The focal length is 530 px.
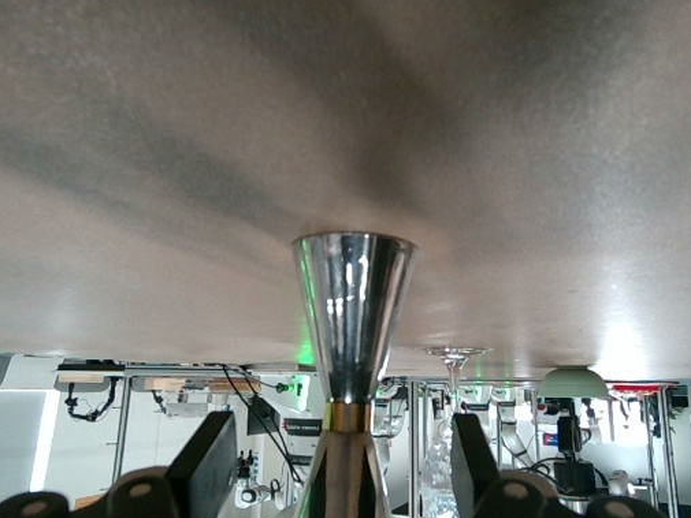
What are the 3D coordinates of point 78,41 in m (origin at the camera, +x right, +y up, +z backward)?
(-0.034, 0.028, -0.070)

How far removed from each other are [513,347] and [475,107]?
498 mm

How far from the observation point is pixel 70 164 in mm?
110

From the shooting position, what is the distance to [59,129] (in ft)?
0.31

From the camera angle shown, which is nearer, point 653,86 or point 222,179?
point 653,86

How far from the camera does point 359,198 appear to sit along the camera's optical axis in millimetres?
124

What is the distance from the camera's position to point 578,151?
0.10 meters

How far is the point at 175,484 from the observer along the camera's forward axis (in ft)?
0.40

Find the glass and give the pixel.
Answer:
(450, 364)

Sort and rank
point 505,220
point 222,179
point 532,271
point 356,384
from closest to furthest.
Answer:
point 222,179, point 505,220, point 356,384, point 532,271

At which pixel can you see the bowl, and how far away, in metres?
[571,384], 0.977 metres

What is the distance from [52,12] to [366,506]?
0.426 ft

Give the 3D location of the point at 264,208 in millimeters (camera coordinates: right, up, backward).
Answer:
(-20, 13, -133)

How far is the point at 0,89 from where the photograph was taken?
8.2 cm

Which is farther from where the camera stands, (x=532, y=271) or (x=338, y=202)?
(x=532, y=271)

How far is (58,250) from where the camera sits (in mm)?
181

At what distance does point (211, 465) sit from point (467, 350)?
46.4 cm

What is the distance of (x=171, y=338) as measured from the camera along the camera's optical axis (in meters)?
0.51

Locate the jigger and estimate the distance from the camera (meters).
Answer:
(352, 319), 0.158 meters

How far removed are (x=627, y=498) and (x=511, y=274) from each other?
0.337 ft
